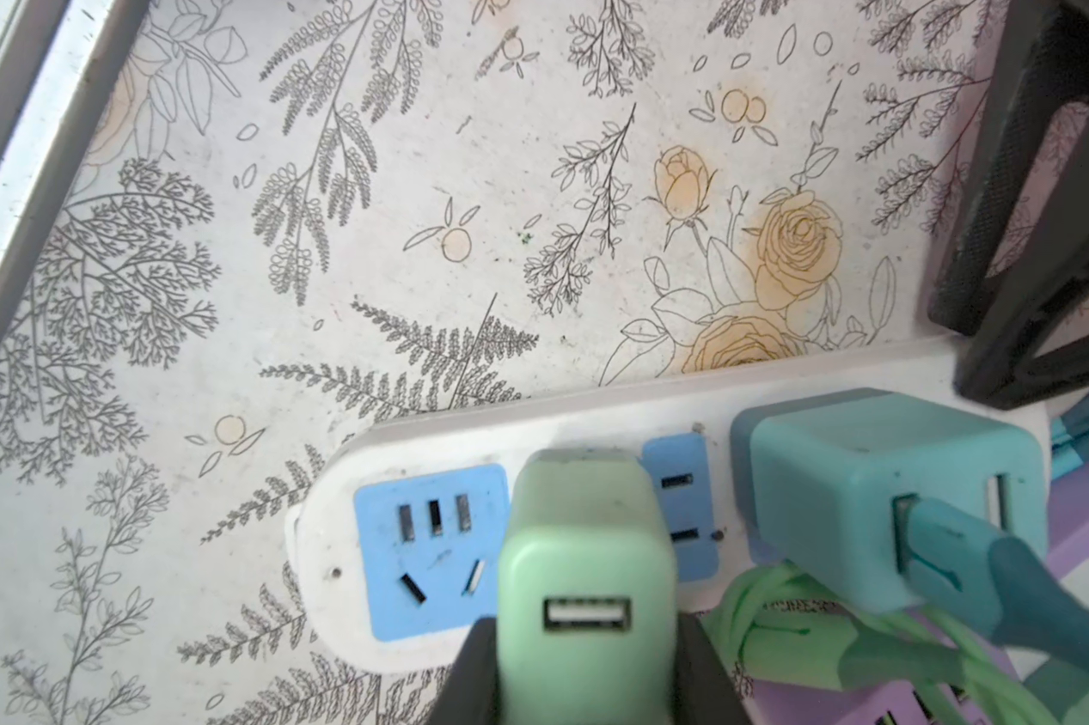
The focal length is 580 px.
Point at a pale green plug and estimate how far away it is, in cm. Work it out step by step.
Location: (588, 560)
Edges: (498, 649), (675, 649)
Size in pixels = 675 − 498 = 177 px
Actual size ≈ 2.4 cm
Distance = focal length × actual size ÷ size in pixels = 580 × 2.4 ÷ 177 = 7.9 cm
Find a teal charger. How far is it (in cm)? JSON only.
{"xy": [840, 453], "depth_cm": 9.4}
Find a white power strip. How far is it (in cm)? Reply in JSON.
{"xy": [370, 463], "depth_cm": 12.6}
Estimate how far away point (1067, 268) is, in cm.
10.9
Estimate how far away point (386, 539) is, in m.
0.125
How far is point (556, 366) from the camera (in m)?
0.163
